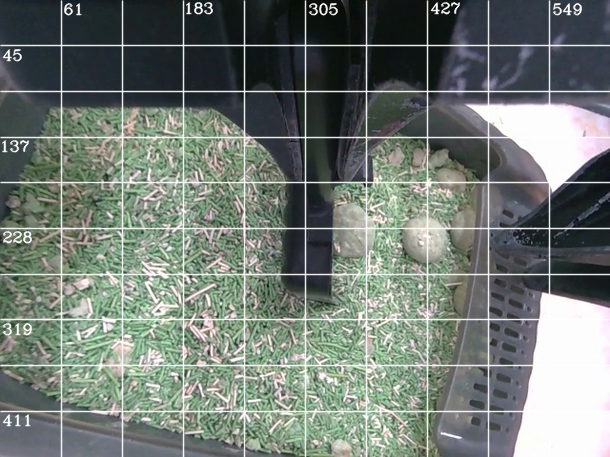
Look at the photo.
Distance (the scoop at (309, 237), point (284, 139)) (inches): 3.2
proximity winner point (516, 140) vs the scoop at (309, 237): scoop at (309, 237)
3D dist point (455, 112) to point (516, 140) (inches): 8.0
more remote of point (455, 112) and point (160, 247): point (455, 112)
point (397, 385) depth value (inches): 10.3
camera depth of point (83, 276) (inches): 8.0
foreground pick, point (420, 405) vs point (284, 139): point (284, 139)
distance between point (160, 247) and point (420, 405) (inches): 8.0
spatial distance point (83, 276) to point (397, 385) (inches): 8.4
